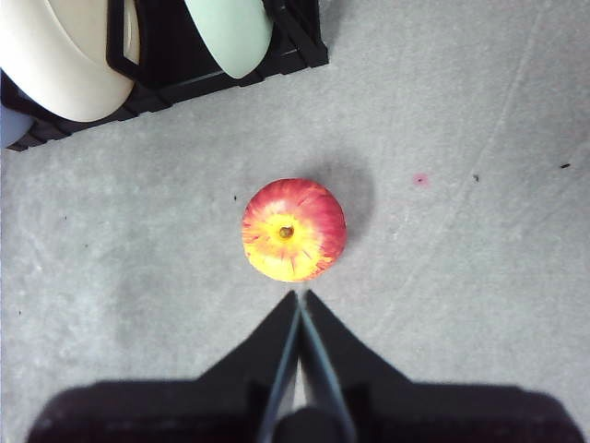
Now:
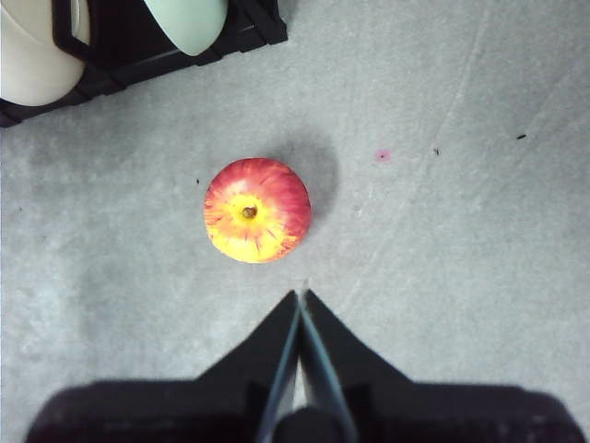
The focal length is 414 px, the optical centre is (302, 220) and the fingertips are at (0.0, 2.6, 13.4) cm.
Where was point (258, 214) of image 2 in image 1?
[295, 235]
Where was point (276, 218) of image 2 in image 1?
[312, 239]
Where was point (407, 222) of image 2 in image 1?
[444, 248]
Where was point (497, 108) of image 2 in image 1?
[540, 136]
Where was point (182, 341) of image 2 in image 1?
[213, 354]
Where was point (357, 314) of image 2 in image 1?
[389, 338]
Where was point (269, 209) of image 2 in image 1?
[306, 230]
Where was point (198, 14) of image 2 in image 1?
[244, 36]
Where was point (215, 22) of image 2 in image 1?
[259, 45]
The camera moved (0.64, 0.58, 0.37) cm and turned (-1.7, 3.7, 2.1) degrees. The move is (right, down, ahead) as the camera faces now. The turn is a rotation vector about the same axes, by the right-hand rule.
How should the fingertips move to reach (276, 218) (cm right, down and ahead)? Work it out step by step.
In image 1: (312, 239)
Lens distortion: small
With the camera's turn undone = (312, 239) rotated by (1.7, -3.7, -2.1) degrees = (286, 227)
Shift in x = 286 - 276 = 10 px
Pixels from centre = 286 - 302 = -16 px
Depth = (focal length * move right - pixels from centre * move ahead) / shift = (414 * 0.64 - (-16) * 0.37) / 10 = (264.96 - (-5.92)) / 10 = 270.88 / 10 = 27.1 cm
Right of the camera = (x - centre x) * depth / focal length = (276 - 302) * 27.1 / 414 = -1.7 cm
Down from the camera = (y - centre y) * depth / focal length = (218 - 220) * 27.1 / 414 = -0.1 cm
From the fingertips = (right, down, depth) - fingertips = (-1.7, -0.1, 27.1) - (0.0, 2.6, 13.4) = (-1.7, -2.7, 13.7) cm
Between the fingers? no
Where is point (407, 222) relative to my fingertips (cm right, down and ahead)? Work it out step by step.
In image 1: (444, 248)
Lens distortion: small
With the camera's turn undone = (444, 248) rotated by (1.7, -3.7, -2.1) degrees = (415, 231)
Shift in y = 231 - 222 = 9 px, too small to triangulate
Estimated depth ≈ 29.6 cm
Right of the camera = (x - centre x) * depth / focal length = (407 - 302) * 29.6 / 414 = 7.5 cm
Down from the camera = (y - centre y) * depth / focal length = (222 - 220) * 29.6 / 414 = 0.1 cm
From the fingertips = (right, down, depth) - fingertips = (7.5, 0.1, 29.6) - (0.0, 2.6, 13.4) = (7.5, -2.5, 16.2) cm
Between the fingers? no
